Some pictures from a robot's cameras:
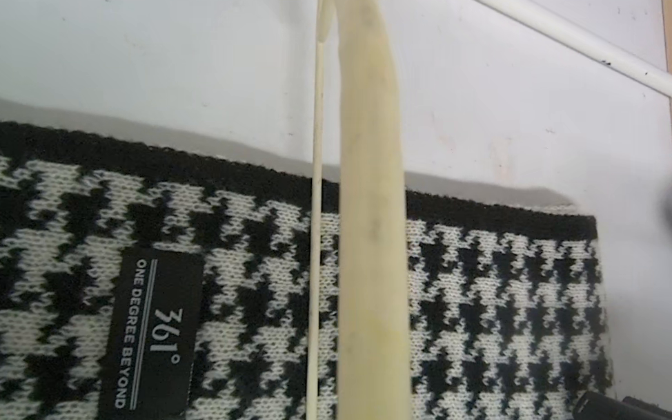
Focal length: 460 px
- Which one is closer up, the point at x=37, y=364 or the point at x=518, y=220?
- The point at x=37, y=364.
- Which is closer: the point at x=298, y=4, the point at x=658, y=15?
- The point at x=298, y=4.
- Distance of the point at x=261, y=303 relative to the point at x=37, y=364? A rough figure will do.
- 3 in.
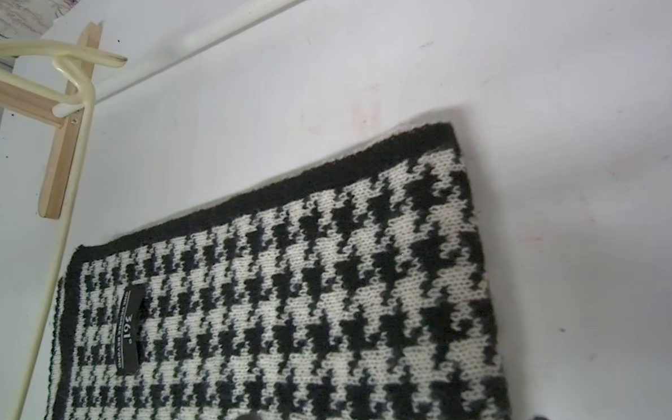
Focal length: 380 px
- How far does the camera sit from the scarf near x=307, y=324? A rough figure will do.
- 8 in.
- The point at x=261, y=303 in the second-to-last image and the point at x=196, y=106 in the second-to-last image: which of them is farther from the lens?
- The point at x=196, y=106 in the second-to-last image.
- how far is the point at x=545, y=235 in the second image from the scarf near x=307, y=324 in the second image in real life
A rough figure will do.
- 5 in.
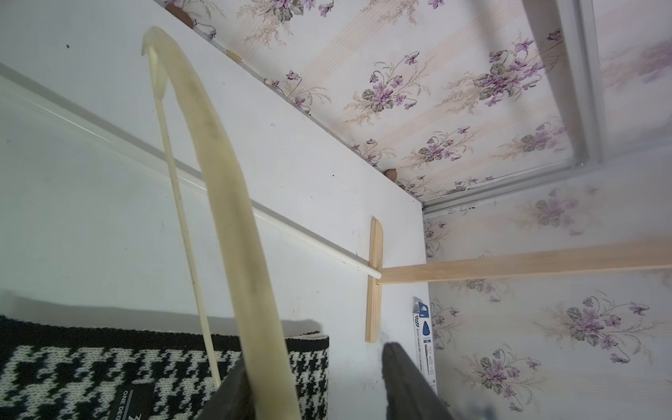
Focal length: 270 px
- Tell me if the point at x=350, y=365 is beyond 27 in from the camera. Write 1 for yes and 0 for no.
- 0
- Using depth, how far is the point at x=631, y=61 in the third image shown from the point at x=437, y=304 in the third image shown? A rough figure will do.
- 24 in.
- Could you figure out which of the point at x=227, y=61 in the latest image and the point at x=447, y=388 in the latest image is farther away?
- The point at x=447, y=388 in the latest image.
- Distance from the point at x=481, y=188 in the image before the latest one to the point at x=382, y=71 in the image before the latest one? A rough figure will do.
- 4 in.
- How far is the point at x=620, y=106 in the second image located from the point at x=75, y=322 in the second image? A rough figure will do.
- 16 in.
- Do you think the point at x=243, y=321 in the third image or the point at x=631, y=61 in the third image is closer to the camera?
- The point at x=243, y=321 in the third image.
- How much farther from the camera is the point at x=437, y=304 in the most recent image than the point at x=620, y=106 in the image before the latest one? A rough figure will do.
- 25 in.
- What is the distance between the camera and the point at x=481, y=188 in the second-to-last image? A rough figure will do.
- 7 in.
